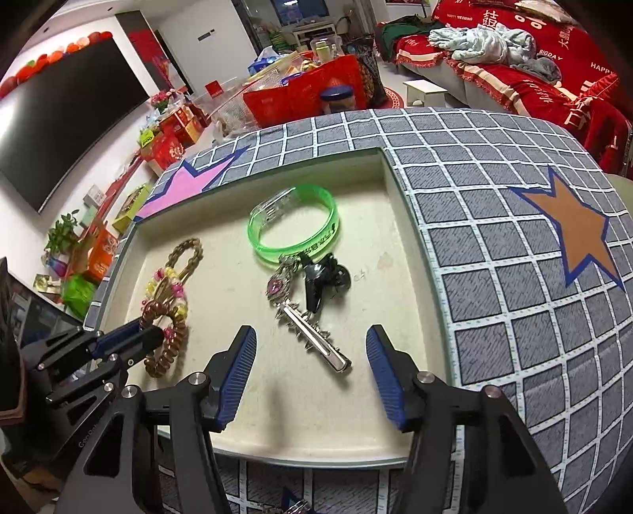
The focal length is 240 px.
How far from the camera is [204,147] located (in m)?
1.877

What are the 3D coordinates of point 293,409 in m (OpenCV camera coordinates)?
(-0.010, 0.081, 0.126)

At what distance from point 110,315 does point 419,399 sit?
0.280 meters

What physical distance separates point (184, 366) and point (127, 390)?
0.106 metres

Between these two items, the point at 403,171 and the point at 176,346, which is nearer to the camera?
the point at 176,346

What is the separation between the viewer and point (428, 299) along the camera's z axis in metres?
0.117

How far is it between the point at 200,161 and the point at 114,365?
13.80 inches

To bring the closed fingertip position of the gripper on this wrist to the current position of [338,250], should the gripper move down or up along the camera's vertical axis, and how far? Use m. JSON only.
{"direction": "up", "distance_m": 0.051}

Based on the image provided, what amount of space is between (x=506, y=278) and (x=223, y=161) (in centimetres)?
37.1

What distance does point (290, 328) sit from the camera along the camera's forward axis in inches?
6.01

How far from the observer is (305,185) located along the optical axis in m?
0.202

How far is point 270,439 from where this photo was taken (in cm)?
11.9

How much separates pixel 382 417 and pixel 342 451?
0.097ft

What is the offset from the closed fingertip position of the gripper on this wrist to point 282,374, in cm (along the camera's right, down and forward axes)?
(-1.8, 2.7, 0.9)

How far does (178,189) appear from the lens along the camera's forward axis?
1.072 feet

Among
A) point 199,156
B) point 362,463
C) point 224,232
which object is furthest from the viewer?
point 199,156

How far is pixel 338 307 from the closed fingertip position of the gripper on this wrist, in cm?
3.1

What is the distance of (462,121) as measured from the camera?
0.748 feet

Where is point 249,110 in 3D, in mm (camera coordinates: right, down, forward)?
(-183, -485, 605)

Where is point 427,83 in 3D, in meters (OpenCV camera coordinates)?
(0.769, -1.229, 1.103)

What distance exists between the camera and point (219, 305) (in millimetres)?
178

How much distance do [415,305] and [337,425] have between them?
85mm

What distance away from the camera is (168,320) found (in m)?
0.186

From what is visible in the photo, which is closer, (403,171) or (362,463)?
(362,463)

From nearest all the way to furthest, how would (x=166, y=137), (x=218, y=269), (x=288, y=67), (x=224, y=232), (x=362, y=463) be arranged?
(x=362, y=463) → (x=218, y=269) → (x=224, y=232) → (x=288, y=67) → (x=166, y=137)

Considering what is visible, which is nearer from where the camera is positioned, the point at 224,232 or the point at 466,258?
the point at 466,258

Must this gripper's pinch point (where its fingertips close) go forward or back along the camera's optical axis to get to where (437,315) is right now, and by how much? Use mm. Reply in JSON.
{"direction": "back", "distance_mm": 25}
